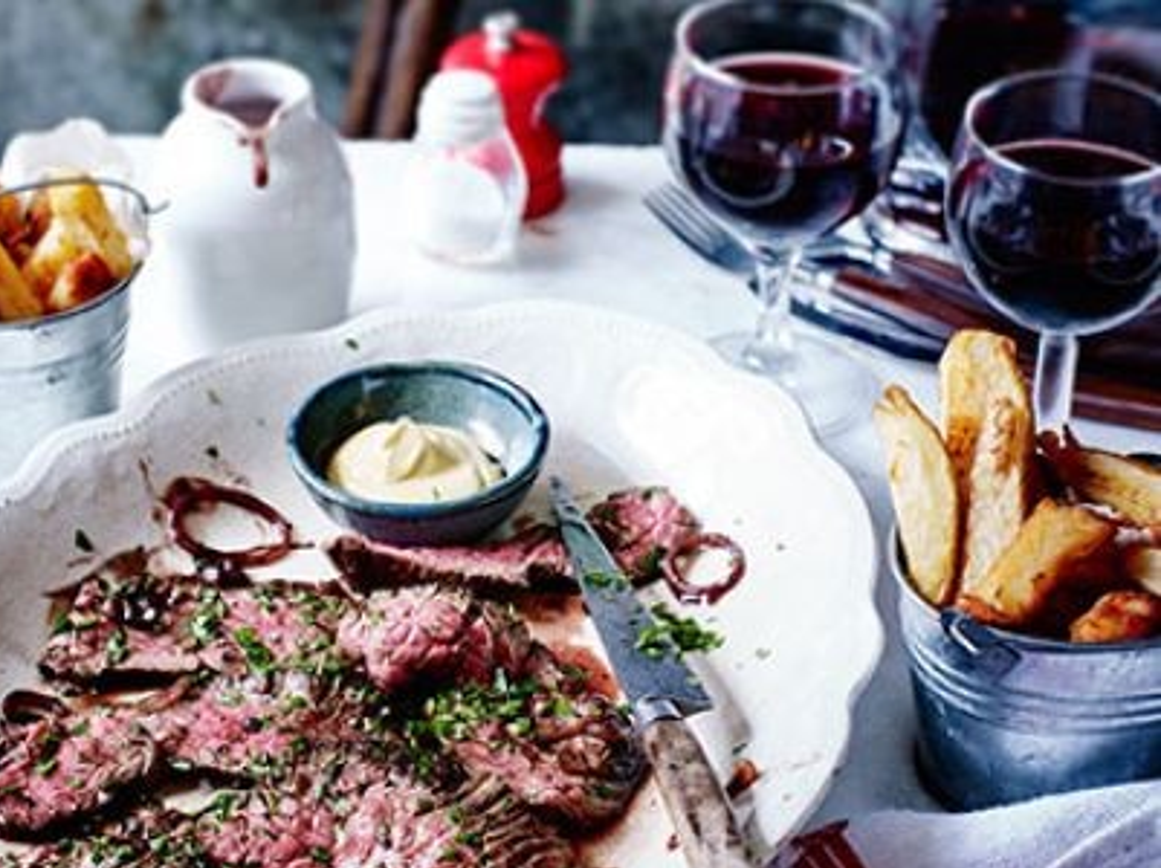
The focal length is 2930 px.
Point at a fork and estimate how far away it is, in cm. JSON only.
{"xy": [806, 276], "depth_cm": 122.2}
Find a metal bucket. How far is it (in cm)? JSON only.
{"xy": [4, 360], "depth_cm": 109.0}
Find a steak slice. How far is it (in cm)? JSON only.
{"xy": [157, 745], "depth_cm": 98.6}
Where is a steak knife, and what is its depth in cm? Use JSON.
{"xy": [664, 721], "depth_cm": 95.5}
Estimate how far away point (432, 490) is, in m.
1.084
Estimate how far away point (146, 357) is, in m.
1.204
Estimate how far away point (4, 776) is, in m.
0.979
